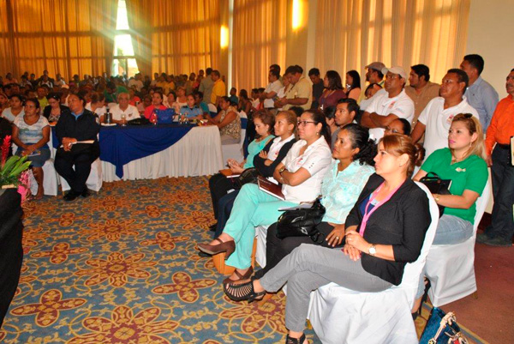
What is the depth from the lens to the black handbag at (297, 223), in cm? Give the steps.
Opposite edges: (276, 222), (321, 222)
Physical span across the line of sight ≈ 28.8 cm
Apparent span = 321 − 276 = 45 px
Focal length ≈ 420 px
Distance = focal length × physical span ÷ apparent span = 420 × 28.8 ÷ 45 = 268.8 cm
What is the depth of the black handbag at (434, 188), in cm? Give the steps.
Opposite edges: (421, 178), (442, 214)
Physical span across the line of sight ≈ 28.7 cm
Apparent span = √((442 − 421)² + (214 − 178)²) = 42 px
Distance = focal length × physical span ÷ apparent span = 420 × 28.7 ÷ 42 = 287.0 cm
